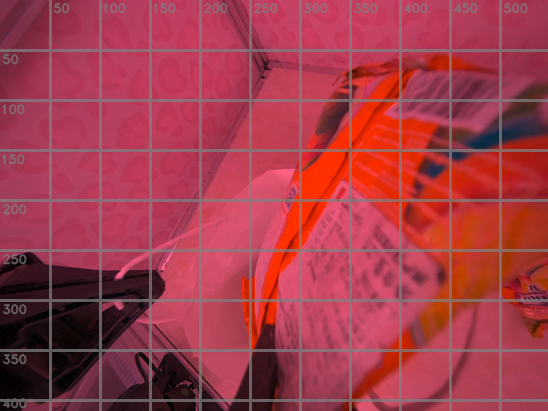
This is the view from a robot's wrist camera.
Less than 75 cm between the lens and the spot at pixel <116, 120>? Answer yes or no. Yes.
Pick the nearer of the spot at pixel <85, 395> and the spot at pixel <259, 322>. The spot at pixel <259, 322>.
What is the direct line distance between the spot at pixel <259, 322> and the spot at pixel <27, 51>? 54.0 cm.
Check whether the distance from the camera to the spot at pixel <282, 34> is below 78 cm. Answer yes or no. Yes.
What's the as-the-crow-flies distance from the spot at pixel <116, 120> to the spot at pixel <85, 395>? 60.6 cm.
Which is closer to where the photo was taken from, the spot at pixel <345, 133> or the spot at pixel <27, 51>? The spot at pixel <345, 133>.
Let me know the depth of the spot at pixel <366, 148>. 7.4 cm.
